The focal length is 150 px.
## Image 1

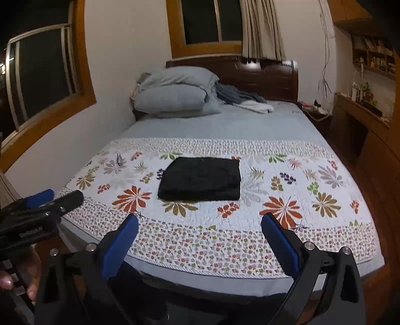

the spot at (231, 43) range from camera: 1524mm
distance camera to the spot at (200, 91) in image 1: 1190mm
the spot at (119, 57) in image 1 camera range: 1407mm
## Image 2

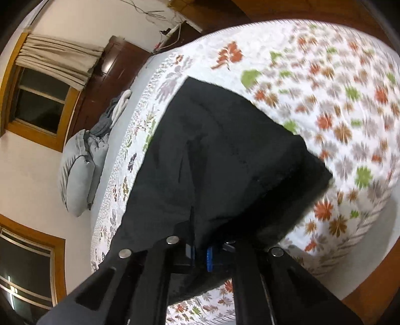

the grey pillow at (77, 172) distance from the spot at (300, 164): 1459mm
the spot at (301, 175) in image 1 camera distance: 614mm
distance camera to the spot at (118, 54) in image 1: 1385mm
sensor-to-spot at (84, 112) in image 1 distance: 1199mm
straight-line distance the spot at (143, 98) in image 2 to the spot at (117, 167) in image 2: 350mm
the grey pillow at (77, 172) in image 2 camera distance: 1013mm
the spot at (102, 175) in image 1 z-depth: 753mm
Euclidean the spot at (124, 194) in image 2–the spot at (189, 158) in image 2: 328mm
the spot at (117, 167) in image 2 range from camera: 675mm
